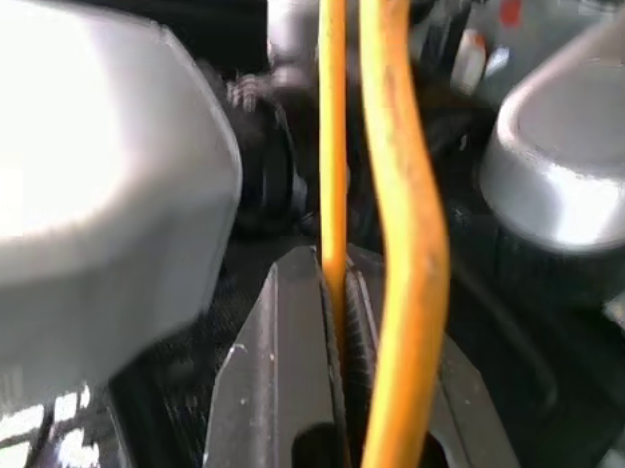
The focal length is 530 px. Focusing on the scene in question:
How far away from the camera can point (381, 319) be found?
0.236 ft

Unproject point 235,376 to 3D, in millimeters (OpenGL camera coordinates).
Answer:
(-10, -18, -67)

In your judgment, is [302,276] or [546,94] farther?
[546,94]

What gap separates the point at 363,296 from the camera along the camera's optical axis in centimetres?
7.6

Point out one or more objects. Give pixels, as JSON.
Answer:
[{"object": "wire hanger", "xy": [391, 160]}]

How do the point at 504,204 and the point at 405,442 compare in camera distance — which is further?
the point at 504,204

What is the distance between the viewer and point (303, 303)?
74 mm

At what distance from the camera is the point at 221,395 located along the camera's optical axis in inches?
2.58

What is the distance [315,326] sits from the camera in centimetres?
7.1

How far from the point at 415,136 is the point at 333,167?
29mm

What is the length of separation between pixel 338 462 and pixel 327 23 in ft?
0.22

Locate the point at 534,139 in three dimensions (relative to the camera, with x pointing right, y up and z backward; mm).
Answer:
(97, 42, -236)

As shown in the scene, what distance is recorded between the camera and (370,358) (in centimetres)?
7.0

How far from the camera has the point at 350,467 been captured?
66 mm

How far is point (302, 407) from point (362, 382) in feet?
0.04

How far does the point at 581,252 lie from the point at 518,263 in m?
0.04

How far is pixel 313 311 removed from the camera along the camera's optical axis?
7.3 cm
